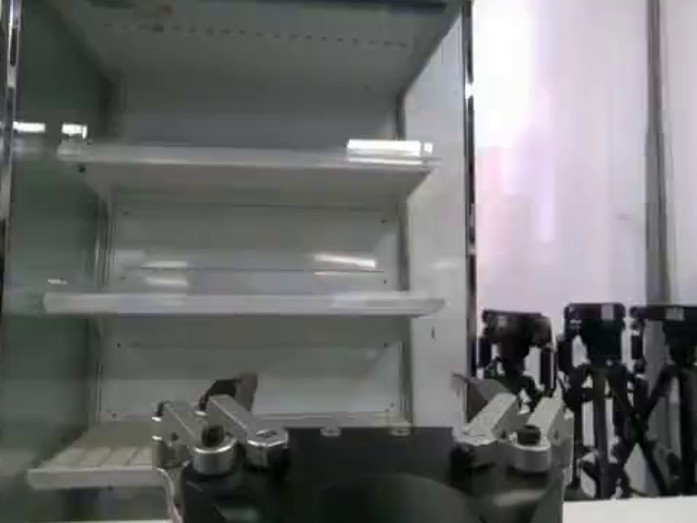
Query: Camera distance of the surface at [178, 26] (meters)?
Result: 1.16m
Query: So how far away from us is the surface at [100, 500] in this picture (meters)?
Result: 1.24m
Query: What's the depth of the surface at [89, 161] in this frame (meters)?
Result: 1.09m
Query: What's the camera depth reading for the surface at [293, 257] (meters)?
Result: 1.48m
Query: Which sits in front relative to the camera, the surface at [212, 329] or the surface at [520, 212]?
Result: the surface at [212, 329]
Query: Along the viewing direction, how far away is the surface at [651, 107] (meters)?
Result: 1.97m
